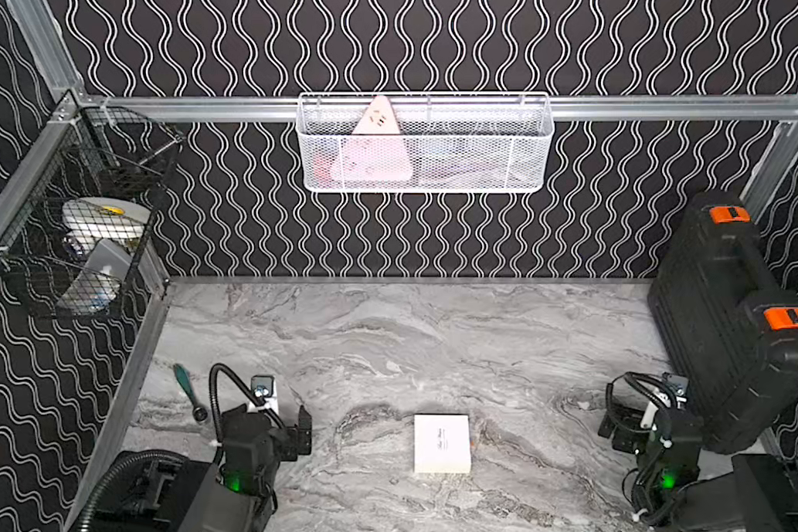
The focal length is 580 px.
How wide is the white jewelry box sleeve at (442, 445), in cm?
9.3
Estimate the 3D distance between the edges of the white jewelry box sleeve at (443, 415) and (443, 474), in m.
0.098
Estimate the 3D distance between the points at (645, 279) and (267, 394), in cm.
86.7
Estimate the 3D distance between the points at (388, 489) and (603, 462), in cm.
36.4
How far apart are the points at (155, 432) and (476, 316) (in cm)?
63.9
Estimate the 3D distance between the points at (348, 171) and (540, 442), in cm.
55.3
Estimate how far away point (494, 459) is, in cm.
97.8
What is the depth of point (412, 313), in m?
1.173
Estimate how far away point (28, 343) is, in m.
0.848
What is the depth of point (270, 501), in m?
0.764
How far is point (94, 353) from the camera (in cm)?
102.9
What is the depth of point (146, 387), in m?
1.063
